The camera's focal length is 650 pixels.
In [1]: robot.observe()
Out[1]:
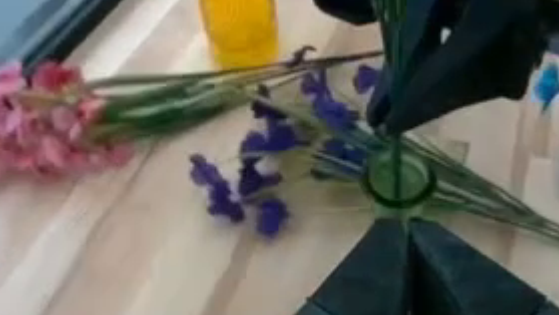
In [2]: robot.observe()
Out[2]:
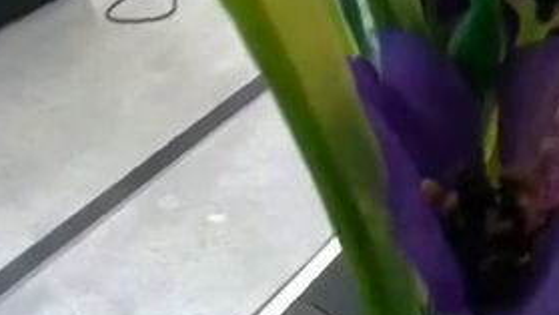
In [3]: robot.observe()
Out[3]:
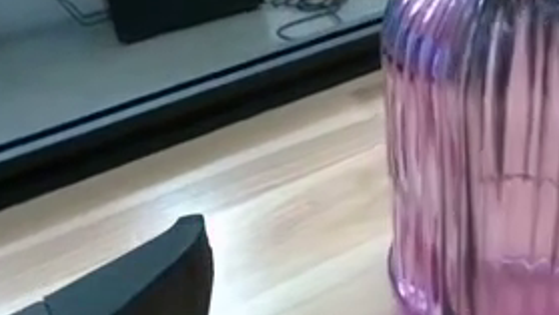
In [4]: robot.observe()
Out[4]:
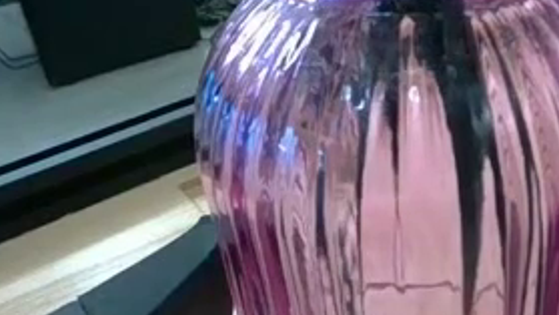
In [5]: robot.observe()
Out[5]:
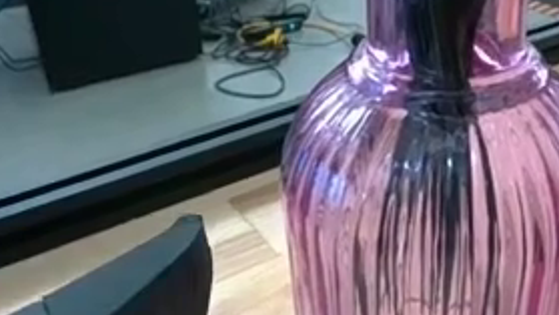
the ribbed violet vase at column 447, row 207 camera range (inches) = 4.1
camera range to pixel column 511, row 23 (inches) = 4.0
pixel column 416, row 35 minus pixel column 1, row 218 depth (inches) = -5.3
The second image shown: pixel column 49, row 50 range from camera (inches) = 91.8
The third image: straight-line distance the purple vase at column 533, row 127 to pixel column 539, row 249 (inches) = 1.0
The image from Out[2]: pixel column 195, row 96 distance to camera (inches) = 79.2
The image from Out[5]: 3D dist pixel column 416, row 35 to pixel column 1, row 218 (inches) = 7.3
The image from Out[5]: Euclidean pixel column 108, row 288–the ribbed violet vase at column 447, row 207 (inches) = 2.1
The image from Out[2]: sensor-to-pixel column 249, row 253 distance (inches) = 61.5
